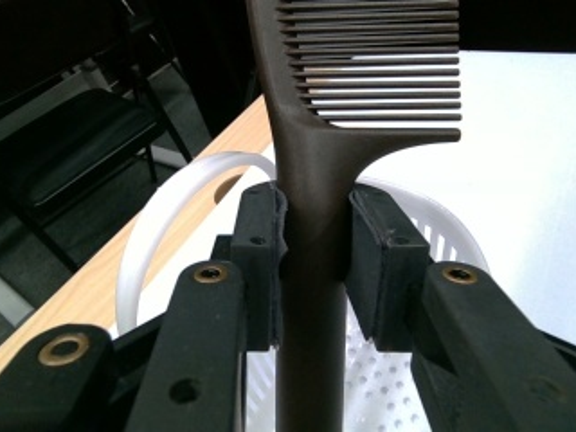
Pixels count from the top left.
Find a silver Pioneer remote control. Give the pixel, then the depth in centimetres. not in view
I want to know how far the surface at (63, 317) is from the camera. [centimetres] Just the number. 30.5
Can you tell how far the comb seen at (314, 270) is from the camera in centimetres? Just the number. 10.0
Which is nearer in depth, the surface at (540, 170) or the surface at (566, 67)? surface at (540, 170)
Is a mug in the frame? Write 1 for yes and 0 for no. 0
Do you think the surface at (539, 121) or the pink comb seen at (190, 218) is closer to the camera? pink comb not visible
